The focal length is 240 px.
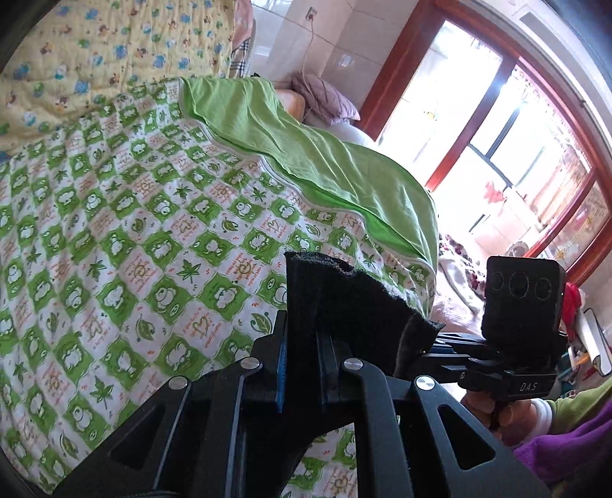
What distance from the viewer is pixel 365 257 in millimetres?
335

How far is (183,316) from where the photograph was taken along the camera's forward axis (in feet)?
0.673

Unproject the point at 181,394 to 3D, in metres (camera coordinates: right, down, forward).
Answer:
(-0.039, 0.045, 0.060)

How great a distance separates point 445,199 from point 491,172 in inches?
32.59

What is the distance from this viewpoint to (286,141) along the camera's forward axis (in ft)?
1.591

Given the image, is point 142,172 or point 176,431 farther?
point 142,172

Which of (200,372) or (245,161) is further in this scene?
(245,161)

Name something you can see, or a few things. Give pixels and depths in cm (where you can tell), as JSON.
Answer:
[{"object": "green-and-white frog-print sheet", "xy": [114, 249], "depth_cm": 21.1}, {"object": "black pants", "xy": [344, 299], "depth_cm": 10.6}, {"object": "window", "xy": [516, 153]}, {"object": "plain green blanket", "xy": [306, 153], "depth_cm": 48.0}]

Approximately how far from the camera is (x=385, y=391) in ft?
0.208

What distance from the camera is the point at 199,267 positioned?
0.790 feet

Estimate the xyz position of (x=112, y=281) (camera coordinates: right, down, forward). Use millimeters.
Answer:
(-204, 26, 194)

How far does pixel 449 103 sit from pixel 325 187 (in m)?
1.823

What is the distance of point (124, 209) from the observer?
9.44 inches

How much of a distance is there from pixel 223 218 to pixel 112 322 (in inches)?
7.53

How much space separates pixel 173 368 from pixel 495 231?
3.780m

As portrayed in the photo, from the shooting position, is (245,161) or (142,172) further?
(245,161)

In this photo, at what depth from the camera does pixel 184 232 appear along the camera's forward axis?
0.261 metres

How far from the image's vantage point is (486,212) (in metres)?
2.545
